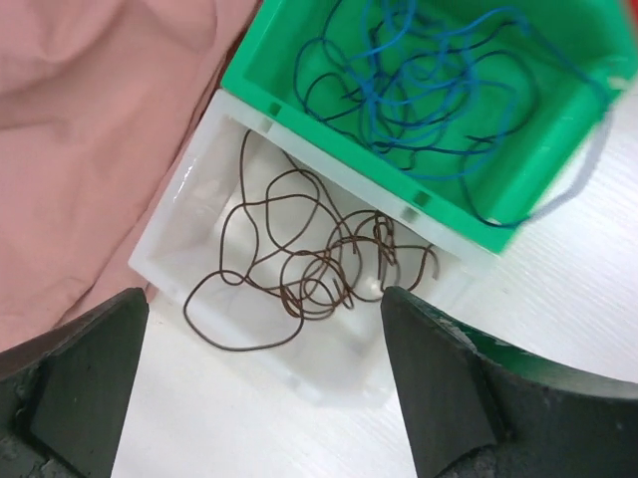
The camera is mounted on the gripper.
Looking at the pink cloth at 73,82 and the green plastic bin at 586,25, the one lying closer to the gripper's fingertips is the green plastic bin.
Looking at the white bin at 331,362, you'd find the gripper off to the left in this shot.
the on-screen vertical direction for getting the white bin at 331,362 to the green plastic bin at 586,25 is up
